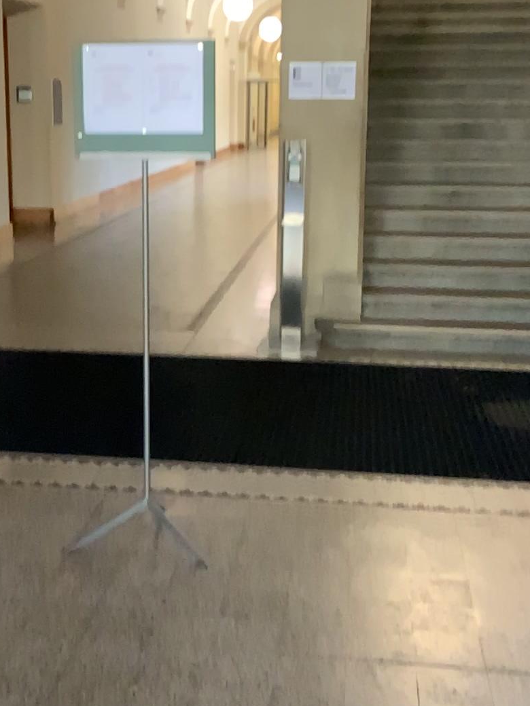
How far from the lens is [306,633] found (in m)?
3.37

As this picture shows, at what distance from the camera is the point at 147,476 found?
4619 millimetres

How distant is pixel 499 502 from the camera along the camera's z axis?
4.45 metres

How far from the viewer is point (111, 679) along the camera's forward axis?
121 inches

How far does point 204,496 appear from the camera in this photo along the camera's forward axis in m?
4.48

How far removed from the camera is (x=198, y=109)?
3712 millimetres

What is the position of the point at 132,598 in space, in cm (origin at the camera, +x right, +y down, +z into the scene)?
(-43, 80, 356)

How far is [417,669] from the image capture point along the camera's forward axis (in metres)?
3.17

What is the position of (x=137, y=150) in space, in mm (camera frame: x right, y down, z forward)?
(-444, -708, 3760)

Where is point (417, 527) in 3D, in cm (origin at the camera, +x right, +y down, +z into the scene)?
(57, 65, 419)

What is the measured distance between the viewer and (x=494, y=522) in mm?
4245

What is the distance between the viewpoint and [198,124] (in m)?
3.72
